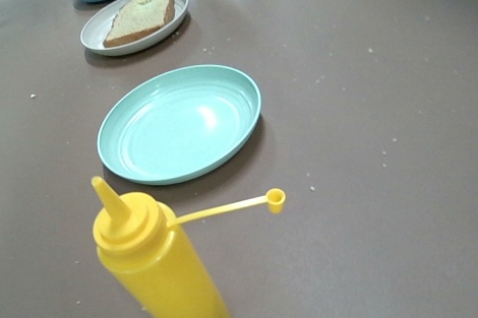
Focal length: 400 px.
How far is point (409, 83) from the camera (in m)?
0.421
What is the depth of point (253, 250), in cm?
34.6
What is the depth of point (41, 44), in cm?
78.2
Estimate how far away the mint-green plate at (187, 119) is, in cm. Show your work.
Actual span ~ 19.5 cm
Edges: (100, 155), (259, 95)
Span in the image = sqrt((259 - 100)**2 + (155 - 95)**2) = 170 px
Distance from the camera = focal length * actual span / span in the image = 400 * 19.5 / 170 = 45.9 cm
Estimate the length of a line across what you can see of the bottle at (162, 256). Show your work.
Actual span ~ 4.5 cm
Edges: (127, 290), (185, 235)
Span in the image = sqrt((185 - 127)**2 + (290 - 235)**2) = 80 px
